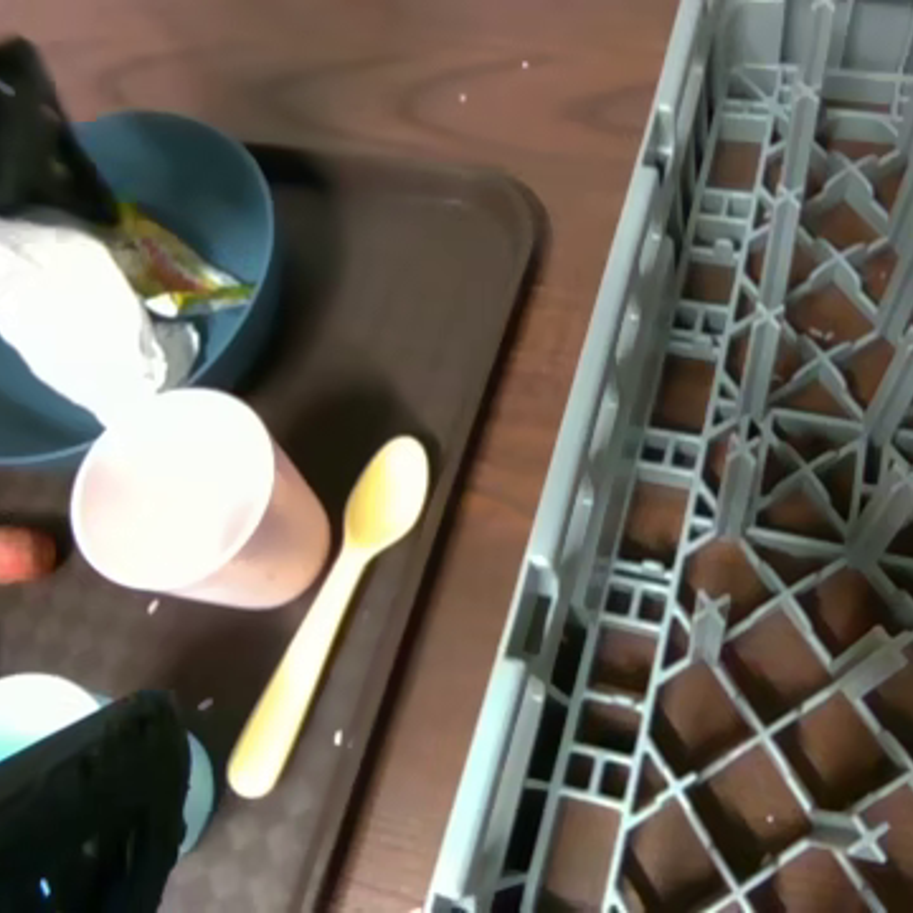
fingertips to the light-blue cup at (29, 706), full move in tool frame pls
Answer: left 0.184 m, then down 0.119 m, then forward 0.140 m
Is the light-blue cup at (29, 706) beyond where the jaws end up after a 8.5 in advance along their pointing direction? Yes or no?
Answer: no
